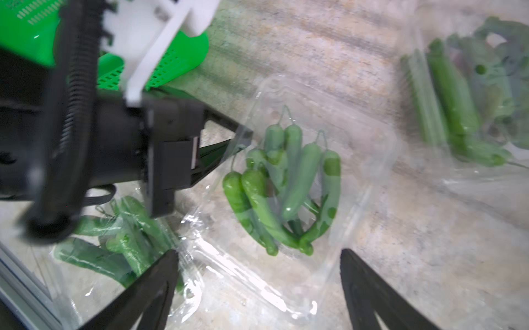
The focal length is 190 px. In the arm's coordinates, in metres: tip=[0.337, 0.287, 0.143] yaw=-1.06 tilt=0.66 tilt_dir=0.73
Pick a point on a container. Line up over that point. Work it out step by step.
Container: pixel (287, 278)
Going straight down, the gripper lands at: (273, 234)
Error right in the picture: about 0.009 m
Error up in the picture: about -0.057 m
Picture right, in the arm's axes = (cos(yaw), sin(yaw)) = (cos(-1.06), sin(-1.06)) = (0.489, -0.872)
Picture up, in the arm's axes = (-sin(yaw), cos(yaw)) = (0.872, 0.489)
Move = error right * picture right + error up * picture up = 0.009 * (0.489, -0.872) + (-0.057) * (0.872, 0.489) = (-0.045, -0.036) m
New position = tip + move = (0.337, 0.287) + (-0.045, -0.036) = (0.292, 0.251) m
Length of the move = sqrt((-0.045)^2 + (-0.036)^2) = 0.058 m
Lined up before the move (within 0.02 m)? 0.058 >= 0.02, so no
